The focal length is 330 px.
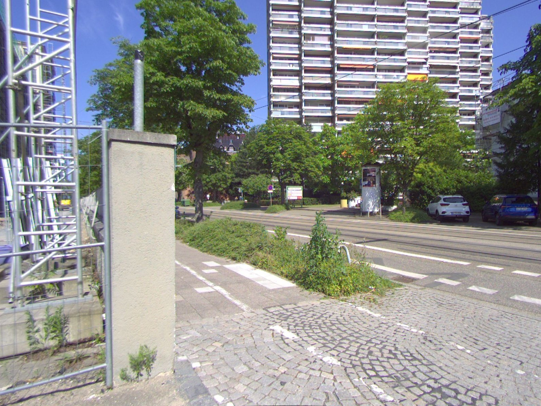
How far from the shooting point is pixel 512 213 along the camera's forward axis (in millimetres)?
16376

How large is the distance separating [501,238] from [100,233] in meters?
12.6

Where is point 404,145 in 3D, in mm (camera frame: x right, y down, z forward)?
(9216, -3749, 22326)

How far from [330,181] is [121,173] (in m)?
48.9

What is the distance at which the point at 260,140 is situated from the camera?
126ft

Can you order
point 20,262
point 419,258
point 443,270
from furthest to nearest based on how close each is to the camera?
point 419,258 > point 443,270 > point 20,262

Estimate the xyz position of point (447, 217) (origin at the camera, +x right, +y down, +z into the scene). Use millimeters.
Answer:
(11374, 904, 20729)

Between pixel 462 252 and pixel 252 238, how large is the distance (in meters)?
5.84

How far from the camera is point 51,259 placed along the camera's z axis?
6627 millimetres

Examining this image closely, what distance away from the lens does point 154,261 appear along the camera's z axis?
7.99m

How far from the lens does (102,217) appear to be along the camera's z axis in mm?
2615

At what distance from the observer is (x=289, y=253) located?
25.5 feet

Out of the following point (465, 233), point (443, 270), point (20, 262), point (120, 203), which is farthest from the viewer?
point (465, 233)

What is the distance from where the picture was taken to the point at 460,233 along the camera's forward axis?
12681mm

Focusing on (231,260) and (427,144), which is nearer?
(231,260)

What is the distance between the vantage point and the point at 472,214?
22476 mm

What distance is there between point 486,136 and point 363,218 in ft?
73.5

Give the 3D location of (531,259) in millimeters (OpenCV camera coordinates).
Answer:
(6219, 1290, 7564)

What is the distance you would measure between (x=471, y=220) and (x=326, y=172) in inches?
1221

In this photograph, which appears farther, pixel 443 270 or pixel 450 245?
pixel 450 245

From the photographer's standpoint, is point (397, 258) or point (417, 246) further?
point (417, 246)

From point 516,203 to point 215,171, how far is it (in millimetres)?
52027

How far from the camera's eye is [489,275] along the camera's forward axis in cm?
647
